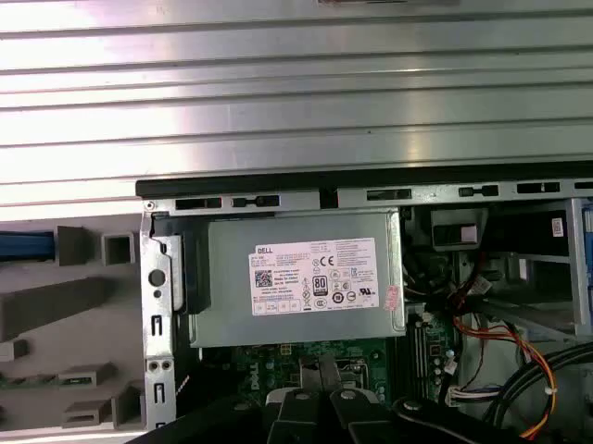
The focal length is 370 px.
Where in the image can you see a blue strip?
[23,246]

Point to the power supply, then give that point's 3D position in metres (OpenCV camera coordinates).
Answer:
(296, 277), at (0.000, 0.031, 0.222)

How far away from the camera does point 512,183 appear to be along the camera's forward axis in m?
0.218

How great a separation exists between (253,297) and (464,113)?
1.025 ft

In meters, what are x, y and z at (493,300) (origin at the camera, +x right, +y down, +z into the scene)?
(0.180, 0.068, 0.334)

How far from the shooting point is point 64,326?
36.6 centimetres

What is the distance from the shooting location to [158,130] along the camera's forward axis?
38.2 cm

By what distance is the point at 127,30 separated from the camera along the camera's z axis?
1.258 feet

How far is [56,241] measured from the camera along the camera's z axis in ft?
1.087

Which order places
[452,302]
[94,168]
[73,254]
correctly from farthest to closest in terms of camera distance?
1. [94,168]
2. [73,254]
3. [452,302]

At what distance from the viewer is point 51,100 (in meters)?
0.380

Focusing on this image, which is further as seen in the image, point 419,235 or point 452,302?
point 419,235

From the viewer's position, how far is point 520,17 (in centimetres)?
39.4

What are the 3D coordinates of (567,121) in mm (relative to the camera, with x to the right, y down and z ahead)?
(292, -114, 391)

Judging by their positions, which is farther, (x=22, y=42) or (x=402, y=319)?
(x=22, y=42)

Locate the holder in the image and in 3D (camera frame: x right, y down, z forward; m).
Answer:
(56,304), at (-0.195, 0.064, 0.294)

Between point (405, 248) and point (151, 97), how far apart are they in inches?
12.06

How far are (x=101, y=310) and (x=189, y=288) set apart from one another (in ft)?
0.708

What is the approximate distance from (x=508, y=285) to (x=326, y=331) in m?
0.242

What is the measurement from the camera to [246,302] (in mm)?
221
